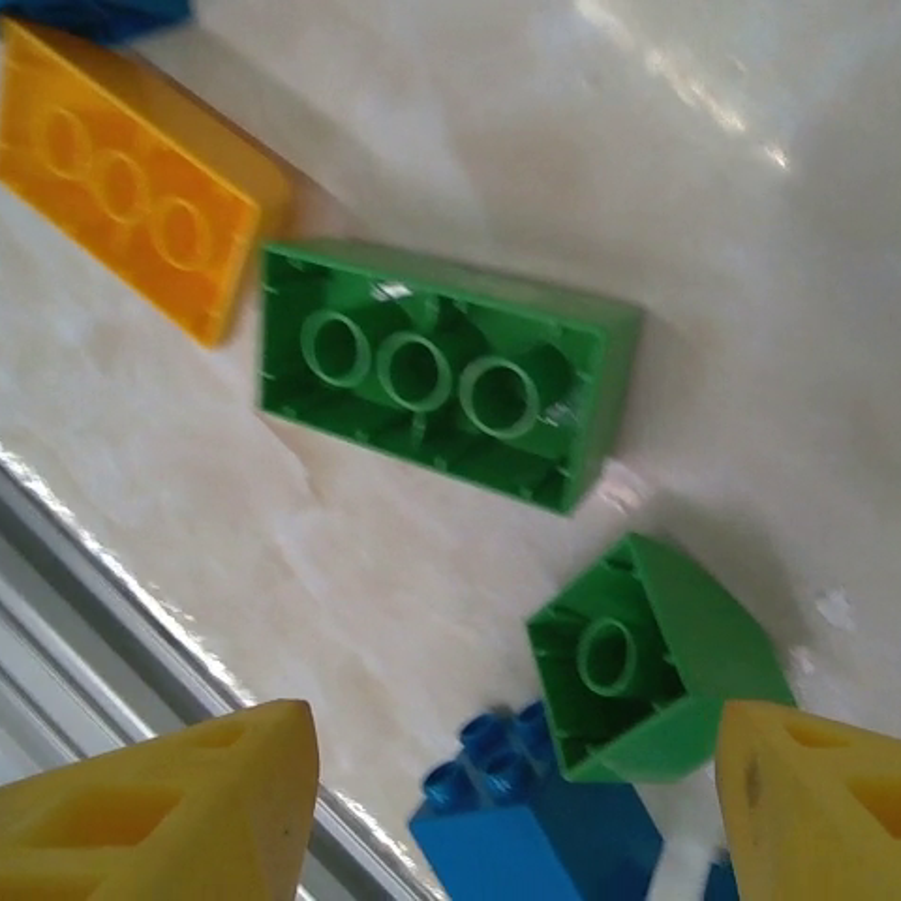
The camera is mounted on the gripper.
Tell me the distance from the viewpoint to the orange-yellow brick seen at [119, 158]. Depth: 137 millimetres.
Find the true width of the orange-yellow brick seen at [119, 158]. Close to 36 millimetres.
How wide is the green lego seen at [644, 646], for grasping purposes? It's about 41 millimetres across.
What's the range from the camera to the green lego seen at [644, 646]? Looks like 126 millimetres.
